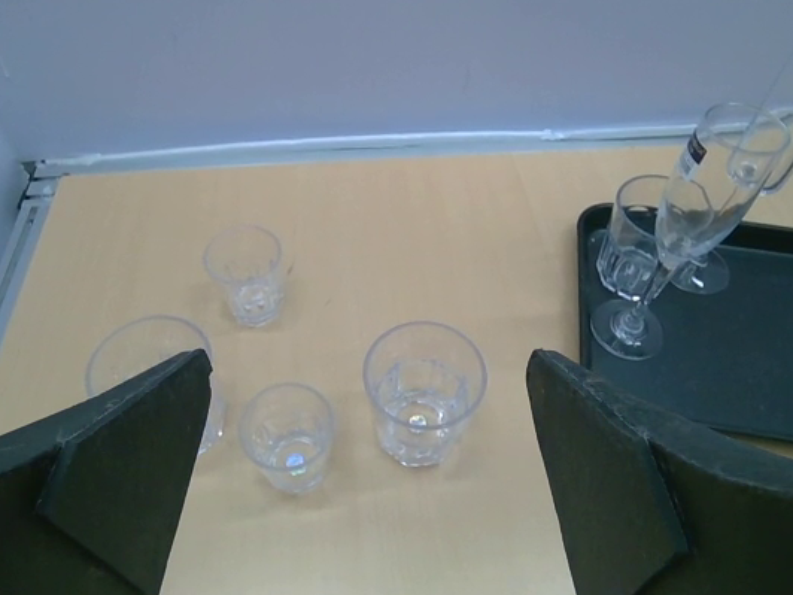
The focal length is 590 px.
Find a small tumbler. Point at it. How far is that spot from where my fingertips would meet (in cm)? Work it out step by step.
Where the fingertips would meet: at (368, 361), depth ≈ 14.9 cm
Small tumbler: at (243, 255), depth ≈ 50.2 cm
Forward = object depth − fingertip depth = 50.2 − 14.9 = 35.3 cm
Right of the fingertips ≈ -12.2 cm
Down from the fingertips ≈ -5.2 cm
Distance = √(forward² + right² + down²) = √(35.3² + (-12.2)² + (-5.2)²) = 37.7 cm
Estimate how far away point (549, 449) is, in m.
0.137
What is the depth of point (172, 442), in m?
0.124
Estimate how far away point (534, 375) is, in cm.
15.1
